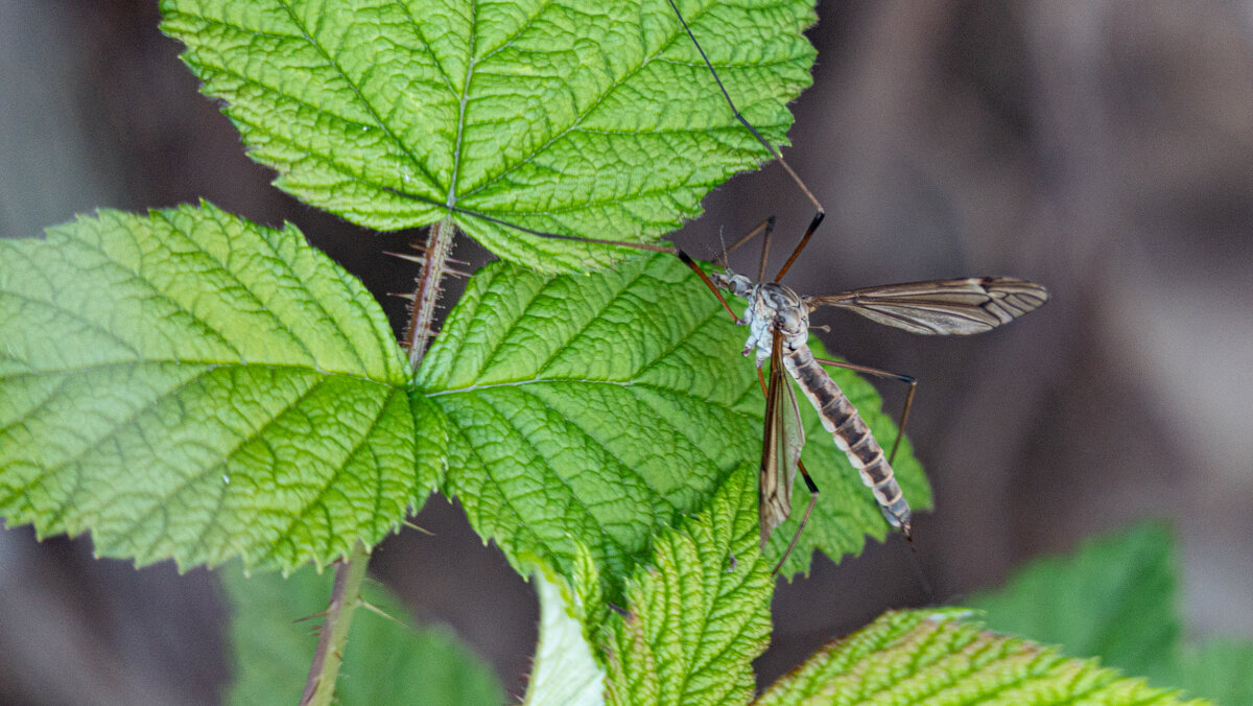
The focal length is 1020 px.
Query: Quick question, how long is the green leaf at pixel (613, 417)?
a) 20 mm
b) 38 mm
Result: b
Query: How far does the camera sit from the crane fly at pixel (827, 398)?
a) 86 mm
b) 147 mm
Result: a
